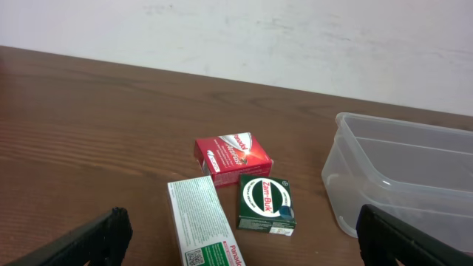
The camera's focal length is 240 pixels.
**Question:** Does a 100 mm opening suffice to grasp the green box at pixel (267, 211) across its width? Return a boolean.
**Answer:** true

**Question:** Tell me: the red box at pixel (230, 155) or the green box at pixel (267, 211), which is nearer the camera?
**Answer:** green box

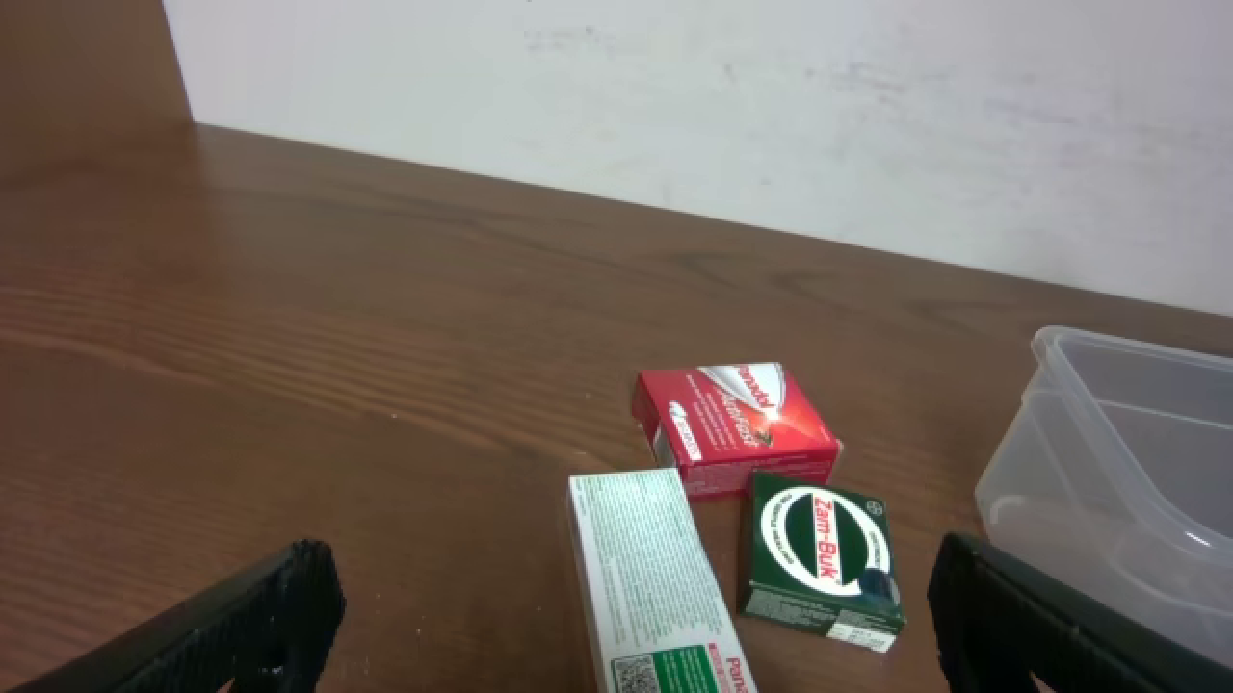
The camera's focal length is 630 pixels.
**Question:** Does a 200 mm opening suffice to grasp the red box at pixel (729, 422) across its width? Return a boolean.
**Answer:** true

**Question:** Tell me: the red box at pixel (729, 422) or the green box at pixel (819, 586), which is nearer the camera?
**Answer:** green box

